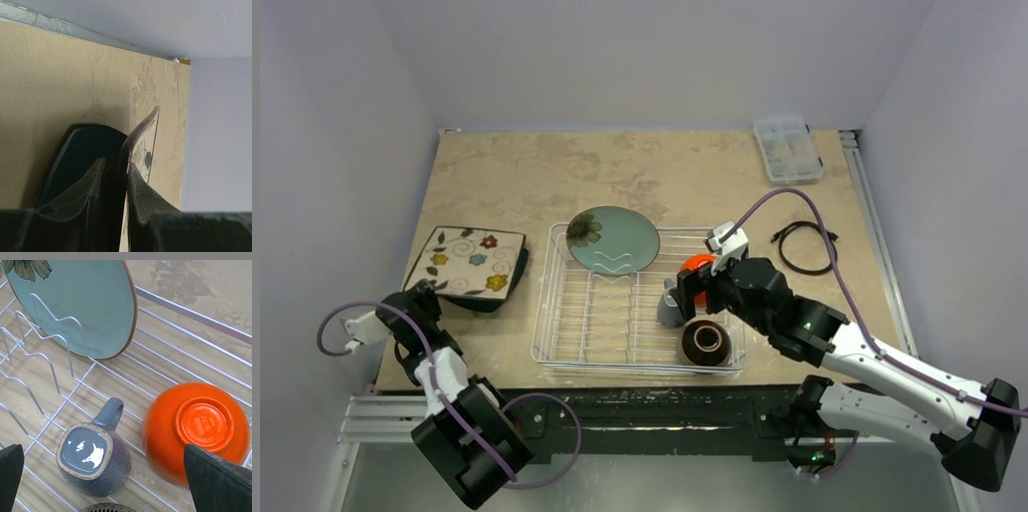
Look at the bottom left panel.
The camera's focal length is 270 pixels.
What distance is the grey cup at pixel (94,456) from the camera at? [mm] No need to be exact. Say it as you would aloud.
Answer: two hundred twelve millimetres
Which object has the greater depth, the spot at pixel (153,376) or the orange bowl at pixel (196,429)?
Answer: the spot at pixel (153,376)
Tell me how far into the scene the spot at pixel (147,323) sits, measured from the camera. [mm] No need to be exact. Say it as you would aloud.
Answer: three hundred ninety-three millimetres
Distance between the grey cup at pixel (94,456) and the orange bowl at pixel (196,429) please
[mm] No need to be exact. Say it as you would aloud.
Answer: ninety-seven millimetres
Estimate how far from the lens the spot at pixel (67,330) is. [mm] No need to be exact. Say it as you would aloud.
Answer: three hundred forty-four millimetres
